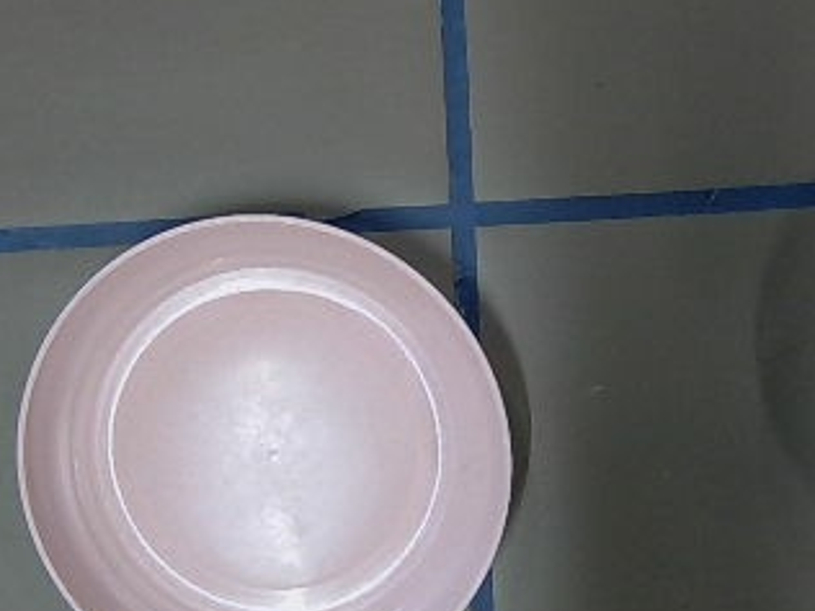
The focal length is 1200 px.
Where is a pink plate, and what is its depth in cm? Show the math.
Position in the image: (266, 429)
Edge pixels: (19, 460), (509, 460)
Size in pixels = 509 - 19 = 490 px
Real size ≈ 20.4 cm
Distance = focal length · real size / size in pixels = 1200 · 20.4 / 490 = 50.0 cm
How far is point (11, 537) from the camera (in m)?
0.519
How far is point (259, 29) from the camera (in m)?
0.488
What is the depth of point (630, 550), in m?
0.506
